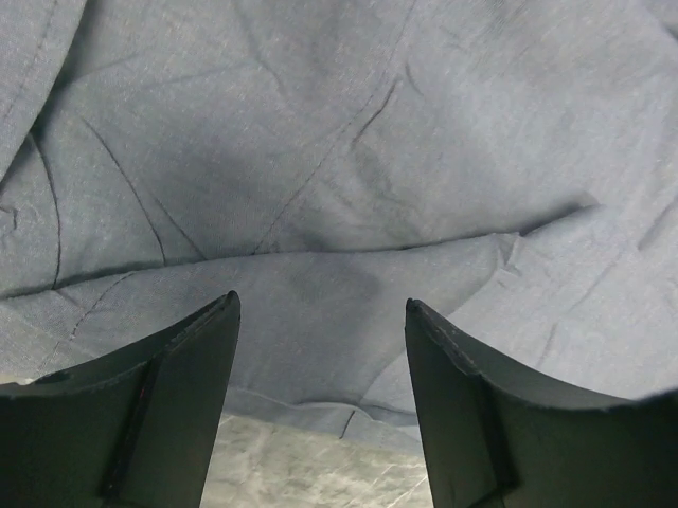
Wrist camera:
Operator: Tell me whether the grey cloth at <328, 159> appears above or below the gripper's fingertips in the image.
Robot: above
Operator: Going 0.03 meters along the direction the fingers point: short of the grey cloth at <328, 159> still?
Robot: yes
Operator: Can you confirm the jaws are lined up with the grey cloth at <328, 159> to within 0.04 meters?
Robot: yes
